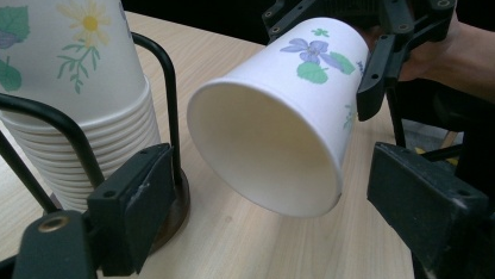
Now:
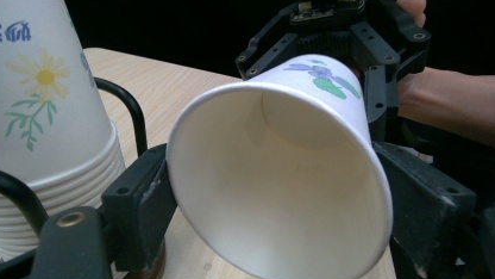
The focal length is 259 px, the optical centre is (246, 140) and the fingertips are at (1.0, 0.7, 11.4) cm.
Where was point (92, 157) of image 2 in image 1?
[129, 106]
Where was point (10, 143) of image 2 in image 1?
[61, 85]
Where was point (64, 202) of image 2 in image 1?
[107, 143]
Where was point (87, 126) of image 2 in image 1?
[125, 75]
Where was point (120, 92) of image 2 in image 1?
[153, 46]
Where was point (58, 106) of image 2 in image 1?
[101, 53]
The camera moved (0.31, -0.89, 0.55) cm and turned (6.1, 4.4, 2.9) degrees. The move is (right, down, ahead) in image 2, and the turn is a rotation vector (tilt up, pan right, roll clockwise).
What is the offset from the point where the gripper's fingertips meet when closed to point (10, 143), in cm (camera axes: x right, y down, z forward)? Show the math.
In image 1: (61, 85)
Lens distortion: small
Corrected for the turn = (61, 85) rotated by (-6.1, -4.4, -2.9) degrees = (30, 121)
Disparity in y = 121 − 143 = -22 px
Pixels from centre = 121 − 140 = -19 px
Depth = (focal length × move down − pixels from centre × move ahead) ÷ disparity = (259 × (-0.89) − (-19) × 0.55) ÷ (-22) = (-230.51 − (-10.45)) ÷ (-22) = -220.06 ÷ (-22) = 10.0 cm
Right of the camera = (x − centre x) × depth ÷ focal length = (10 − 246) × 10.0 ÷ 259 = -9.1 cm
Down from the camera = (y − centre y) × depth ÷ focal length = (143 − 140) × 10.0 ÷ 259 = 0.1 cm
Offset = (right, down, depth) − fingertips = (-9.1, 0.1, 10.0) − (1.0, 0.7, 11.4) = (-10.1, -0.6, -1.4) cm
Is that point where the fingertips would close? no
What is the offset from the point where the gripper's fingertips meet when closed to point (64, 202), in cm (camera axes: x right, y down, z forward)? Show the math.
In image 1: (107, 143)
Lens distortion: small
Corrected for the turn = (107, 143) rotated by (-6.1, -4.4, -2.9) degrees = (80, 179)
Disparity in y = 179 − 202 = -23 px
Pixels from centre = 179 − 140 = 39 px
Depth = (focal length × move down − pixels from centre × move ahead) ÷ disparity = (259 × (-0.89) − 39 × 0.55) ÷ (-23) = (-230.51 − 21.45) ÷ (-23) = -251.96 ÷ (-23) = 11.0 cm
Right of the camera = (x − centre x) × depth ÷ focal length = (64 − 246) × 11.0 ÷ 259 = -7.7 cm
Down from the camera = (y − centre y) × depth ÷ focal length = (202 − 140) × 11.0 ÷ 259 = 2.6 cm
Offset = (right, down, depth) − fingertips = (-7.7, 2.6, 11.0) − (1.0, 0.7, 11.4) = (-8.7, 1.9, -0.4) cm
Is that point where the fingertips would close? no
